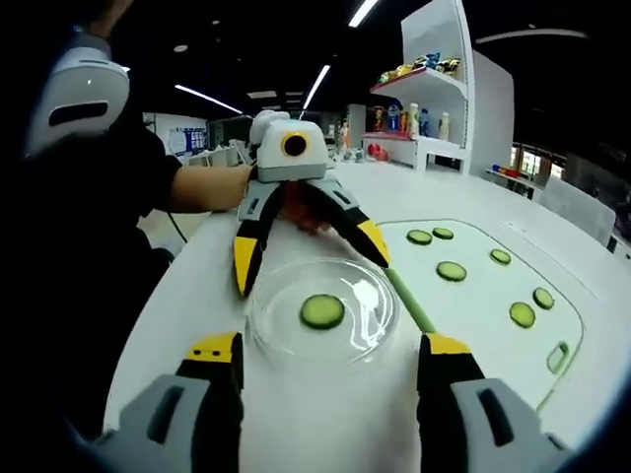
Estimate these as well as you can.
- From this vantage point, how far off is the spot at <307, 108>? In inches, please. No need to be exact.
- about 221in
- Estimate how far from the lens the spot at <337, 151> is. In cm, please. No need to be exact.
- about 128cm
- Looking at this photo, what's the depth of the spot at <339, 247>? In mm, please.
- about 241mm
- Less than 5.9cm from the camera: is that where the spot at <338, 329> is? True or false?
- false
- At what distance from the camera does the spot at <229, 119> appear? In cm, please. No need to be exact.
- about 559cm
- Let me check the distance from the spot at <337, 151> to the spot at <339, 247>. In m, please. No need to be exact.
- about 1.19m
